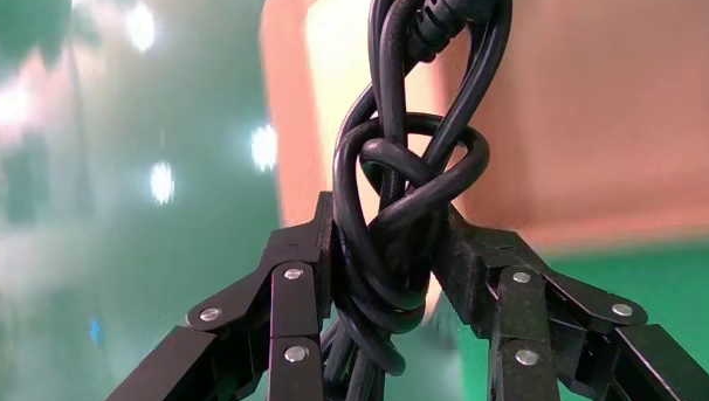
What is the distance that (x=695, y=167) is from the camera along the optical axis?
12.07 inches

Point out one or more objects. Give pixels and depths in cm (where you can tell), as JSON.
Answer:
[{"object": "box", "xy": [654, 95], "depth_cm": 31.9}, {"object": "knotted power cord", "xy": [408, 165]}]

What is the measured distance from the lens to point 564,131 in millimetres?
350

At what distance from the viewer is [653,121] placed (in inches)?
12.58

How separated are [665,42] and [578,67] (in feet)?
0.168

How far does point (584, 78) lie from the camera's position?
0.342 meters

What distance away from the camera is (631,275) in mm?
329

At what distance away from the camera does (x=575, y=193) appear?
0.347 meters

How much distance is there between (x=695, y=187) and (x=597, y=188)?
0.182ft

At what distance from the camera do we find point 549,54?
0.354 metres

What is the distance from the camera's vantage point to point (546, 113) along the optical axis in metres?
0.356

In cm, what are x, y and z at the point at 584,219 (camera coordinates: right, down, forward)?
(15.6, 1.3, 34.4)

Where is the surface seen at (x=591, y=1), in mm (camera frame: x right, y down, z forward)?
(158, -133, 339)
